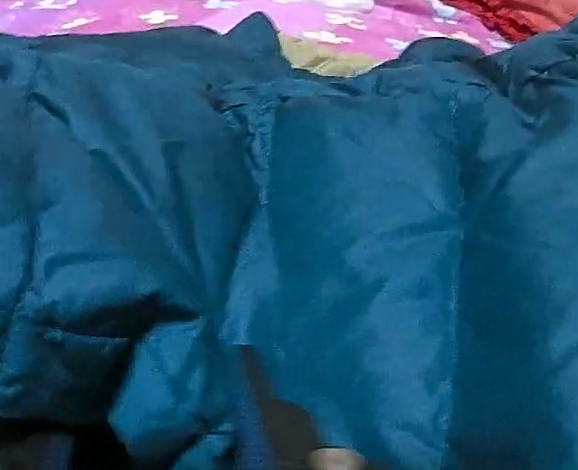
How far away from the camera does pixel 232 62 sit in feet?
0.968

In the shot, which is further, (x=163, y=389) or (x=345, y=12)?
(x=345, y=12)

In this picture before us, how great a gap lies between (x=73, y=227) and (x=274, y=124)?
79 mm

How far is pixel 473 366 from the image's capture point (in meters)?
0.118

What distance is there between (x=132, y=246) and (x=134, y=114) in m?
0.044

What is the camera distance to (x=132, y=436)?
0.101 meters

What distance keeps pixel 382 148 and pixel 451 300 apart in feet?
0.154

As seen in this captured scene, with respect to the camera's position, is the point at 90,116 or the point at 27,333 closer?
the point at 27,333

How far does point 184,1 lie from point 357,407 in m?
0.512

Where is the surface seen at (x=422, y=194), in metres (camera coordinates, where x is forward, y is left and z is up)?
(0.141, -0.037, 0.011)

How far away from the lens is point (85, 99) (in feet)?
0.399

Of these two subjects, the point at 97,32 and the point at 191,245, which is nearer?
the point at 191,245

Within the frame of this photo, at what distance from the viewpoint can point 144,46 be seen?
0.977 ft

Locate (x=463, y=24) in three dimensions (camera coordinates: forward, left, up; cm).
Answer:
(69.5, -26.8, 29.3)

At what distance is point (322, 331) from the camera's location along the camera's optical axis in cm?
12.4

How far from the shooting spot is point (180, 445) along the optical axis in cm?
10.1

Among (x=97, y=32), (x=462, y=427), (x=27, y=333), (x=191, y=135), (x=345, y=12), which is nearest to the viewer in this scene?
(x=27, y=333)

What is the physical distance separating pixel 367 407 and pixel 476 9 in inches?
30.47

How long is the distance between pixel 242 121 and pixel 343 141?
0.031 metres

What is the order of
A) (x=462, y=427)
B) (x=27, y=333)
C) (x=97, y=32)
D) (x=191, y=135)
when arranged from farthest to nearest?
(x=97, y=32), (x=191, y=135), (x=462, y=427), (x=27, y=333)

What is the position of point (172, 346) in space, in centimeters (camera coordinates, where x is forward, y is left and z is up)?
(10.3, 2.3, -2.2)

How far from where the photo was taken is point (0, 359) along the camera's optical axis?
0.085 m

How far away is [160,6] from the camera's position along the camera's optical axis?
49.9cm
